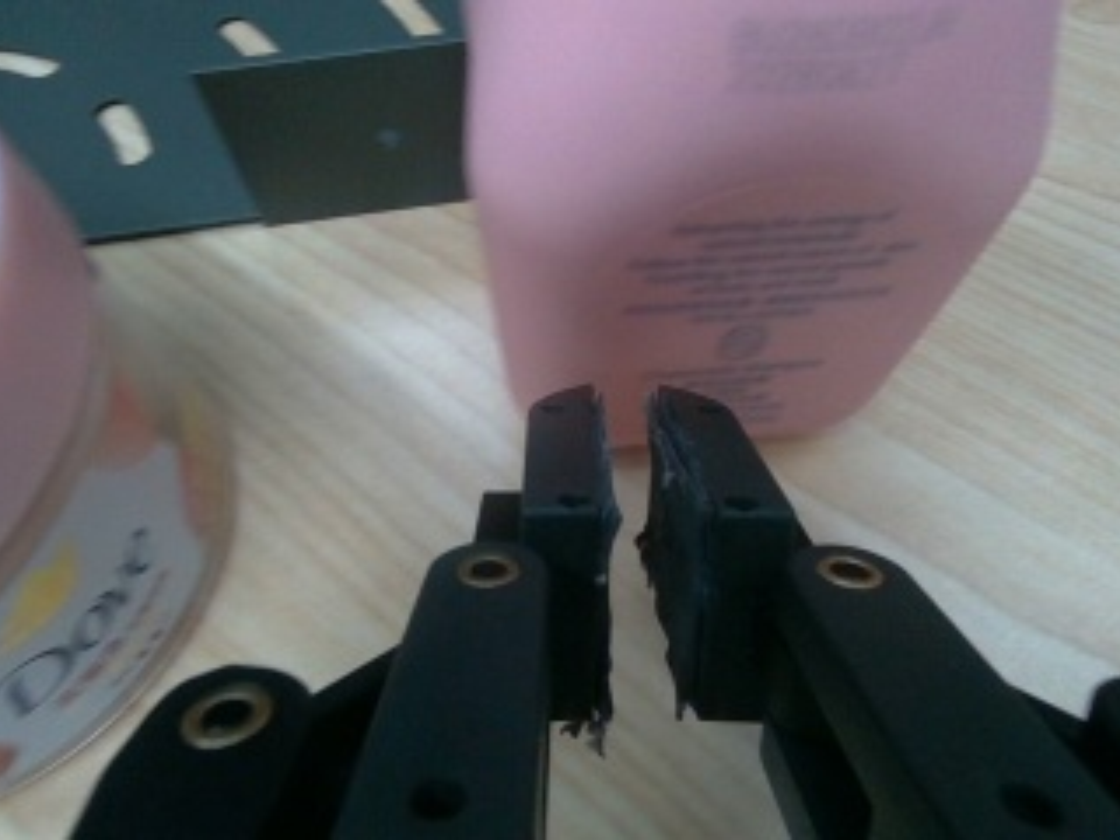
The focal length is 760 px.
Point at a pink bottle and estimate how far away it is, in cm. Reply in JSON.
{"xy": [754, 162], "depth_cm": 7.8}
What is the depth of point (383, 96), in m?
0.15
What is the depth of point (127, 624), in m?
0.11
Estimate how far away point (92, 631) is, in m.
0.10
